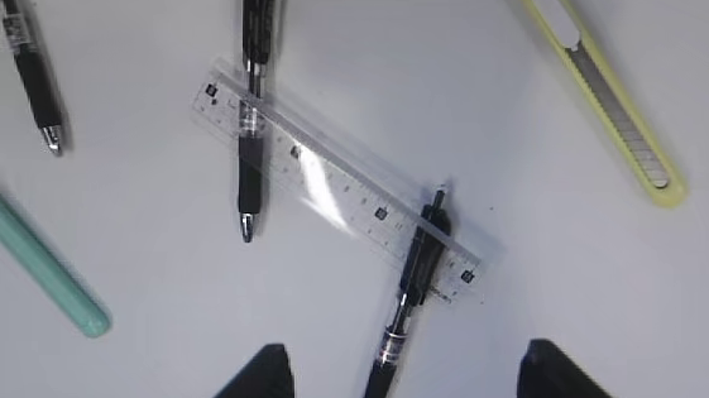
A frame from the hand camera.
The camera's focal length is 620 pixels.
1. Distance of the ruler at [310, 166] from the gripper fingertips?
18.8 cm, roughly.
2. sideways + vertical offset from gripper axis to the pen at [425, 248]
In the tool frame, pointing the fingers straight at the pen at [425, 248] calls for a shift of 1.4 cm to the right and 5.4 cm down.
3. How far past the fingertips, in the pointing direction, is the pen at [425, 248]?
16.0 cm in the pointing direction.
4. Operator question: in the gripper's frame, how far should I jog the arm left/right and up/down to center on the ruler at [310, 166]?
It's 3.9 cm to the left and 2.1 cm down.
